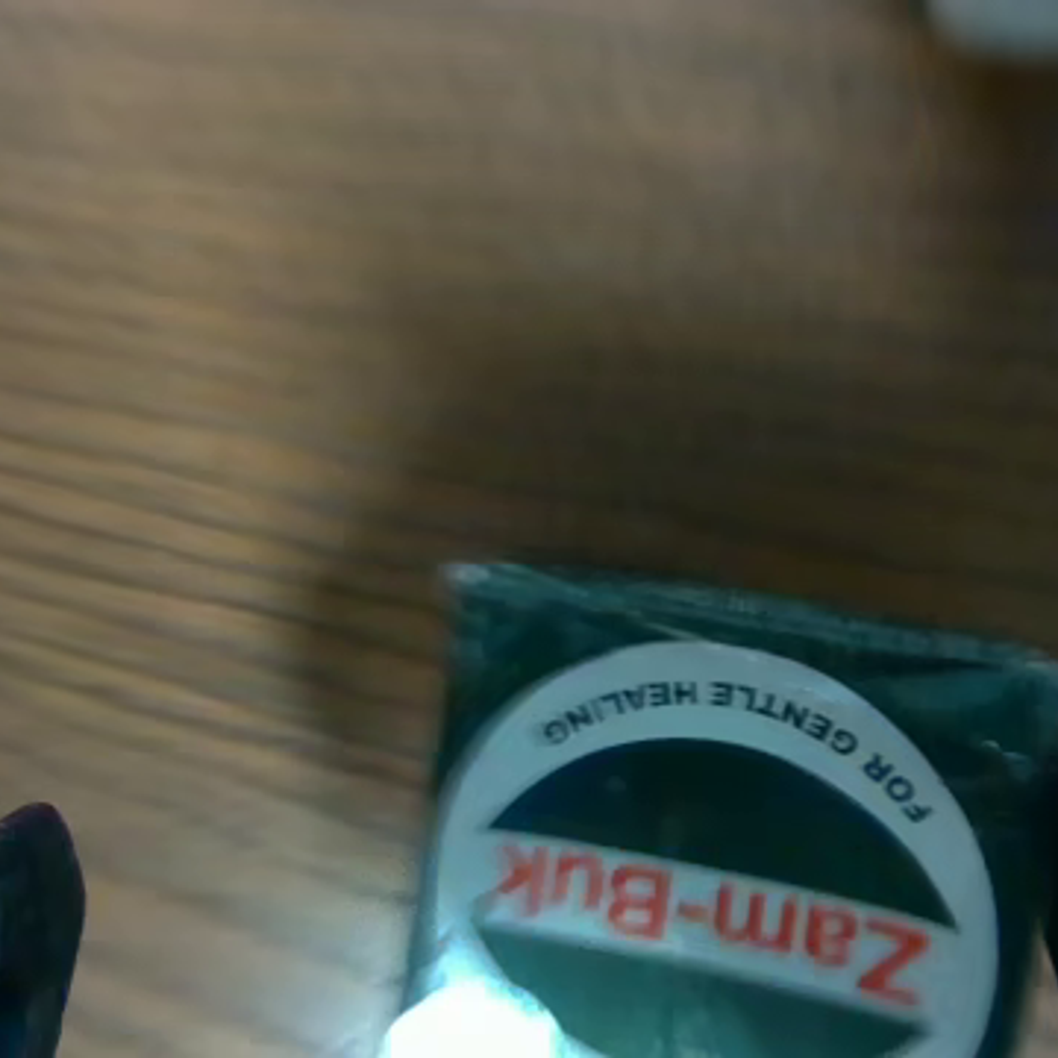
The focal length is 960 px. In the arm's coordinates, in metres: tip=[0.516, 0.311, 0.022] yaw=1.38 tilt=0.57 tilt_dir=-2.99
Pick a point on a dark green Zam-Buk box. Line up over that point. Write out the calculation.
Dark green Zam-Buk box: at (739, 871)
Going straight down, the gripper lands at: (521, 875)
Error right in the image ≈ 0.021 m
Error up in the image ≈ 0.002 m
Image right, in the arm's axes = (cos(yaw), sin(yaw)) = (cos(1.38), sin(1.38)) = (0.190, 0.982)
Image up, in the arm's axes = (-sin(yaw), cos(yaw)) = (-0.982, 0.190)
Move = error right × image right + error up × image up = 0.021 × (0.190, 0.982) + 0.002 × (-0.982, 0.190) = (0.002, 0.021) m
Target = tip + move = (0.516, 0.311) + (0.002, 0.021) = (0.518, 0.332) m
Distance to move = √(0.002² + 0.021²) = 0.021 m
Lined up already (within 0.02 m)? 0.021 ≥ 0.02, so no
